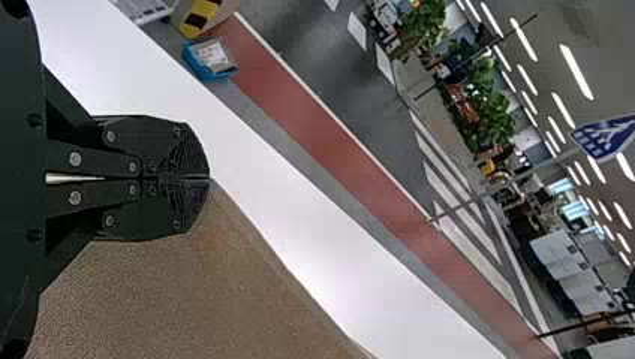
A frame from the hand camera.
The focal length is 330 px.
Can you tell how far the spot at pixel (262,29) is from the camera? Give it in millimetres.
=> The spot at pixel (262,29) sits about 2992 millimetres away.
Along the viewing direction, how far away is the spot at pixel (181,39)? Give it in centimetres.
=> Around 190.0 centimetres.
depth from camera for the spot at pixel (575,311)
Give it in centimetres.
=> It's about 662.7 centimetres away.
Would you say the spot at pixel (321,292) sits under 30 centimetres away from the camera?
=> no
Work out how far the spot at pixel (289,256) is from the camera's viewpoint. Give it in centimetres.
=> The camera is 39.8 centimetres from the spot at pixel (289,256).
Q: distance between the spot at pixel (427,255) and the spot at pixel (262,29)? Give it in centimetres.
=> About 262.2 centimetres, straight-line.
